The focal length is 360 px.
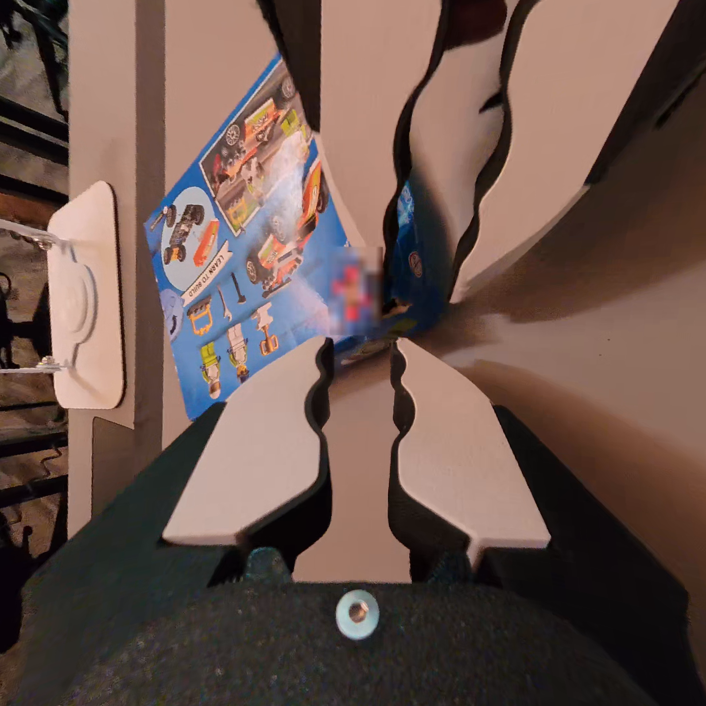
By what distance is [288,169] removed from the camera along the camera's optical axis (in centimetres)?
17.3

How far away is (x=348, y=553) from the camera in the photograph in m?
0.205

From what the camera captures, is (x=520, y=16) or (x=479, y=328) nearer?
(x=520, y=16)

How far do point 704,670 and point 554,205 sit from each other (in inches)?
6.69

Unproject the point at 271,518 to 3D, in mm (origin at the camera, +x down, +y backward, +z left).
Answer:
(31, -64, 15)

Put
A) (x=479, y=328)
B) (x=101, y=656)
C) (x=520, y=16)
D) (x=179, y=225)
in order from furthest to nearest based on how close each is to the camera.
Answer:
(x=179, y=225) > (x=479, y=328) > (x=520, y=16) > (x=101, y=656)

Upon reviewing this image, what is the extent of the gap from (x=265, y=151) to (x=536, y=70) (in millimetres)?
135

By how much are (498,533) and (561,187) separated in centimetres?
8.7

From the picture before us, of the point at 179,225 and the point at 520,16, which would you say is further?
the point at 179,225

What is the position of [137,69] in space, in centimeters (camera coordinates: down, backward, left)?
(-25.0, -33.8, 19.1)

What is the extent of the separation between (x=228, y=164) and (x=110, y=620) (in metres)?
0.202

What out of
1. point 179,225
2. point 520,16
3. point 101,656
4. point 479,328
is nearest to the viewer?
point 101,656

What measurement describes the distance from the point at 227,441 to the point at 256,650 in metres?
0.045

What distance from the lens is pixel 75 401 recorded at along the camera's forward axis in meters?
0.410

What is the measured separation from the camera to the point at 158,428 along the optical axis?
32.0 centimetres

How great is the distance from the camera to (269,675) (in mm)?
42

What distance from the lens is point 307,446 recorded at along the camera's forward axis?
80mm

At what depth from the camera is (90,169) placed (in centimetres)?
39.3

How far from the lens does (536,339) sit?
0.152 m

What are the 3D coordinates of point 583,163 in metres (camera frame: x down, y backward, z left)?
(-0.046, -0.089, -0.057)

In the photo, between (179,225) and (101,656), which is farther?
(179,225)

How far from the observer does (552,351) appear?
14.9 cm

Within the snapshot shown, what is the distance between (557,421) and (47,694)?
0.532 feet
